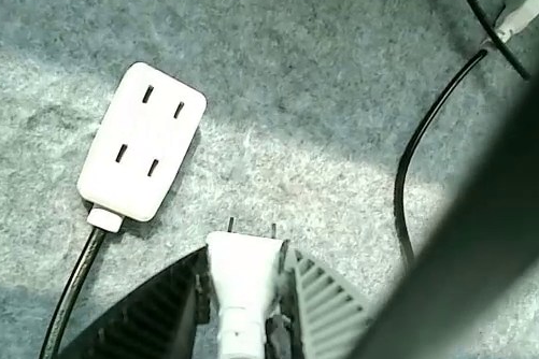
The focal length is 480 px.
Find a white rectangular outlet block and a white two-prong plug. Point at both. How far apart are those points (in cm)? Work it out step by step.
White rectangular outlet block: at (141, 143), depth ≈ 19.0 cm
White two-prong plug: at (242, 281), depth ≈ 12.9 cm
Offset across the image ≈ 5.9 cm
Depth offset = 19.0 - 12.9 = 6.1 cm
Straight-line distance = √(offset across the image² + depth offset²) = √(5.9² + 6.1²) = 8.5 cm
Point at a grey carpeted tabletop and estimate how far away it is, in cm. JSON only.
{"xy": [355, 71], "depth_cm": 22.5}
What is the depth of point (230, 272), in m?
0.13
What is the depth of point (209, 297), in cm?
12.8
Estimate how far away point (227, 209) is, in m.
0.21
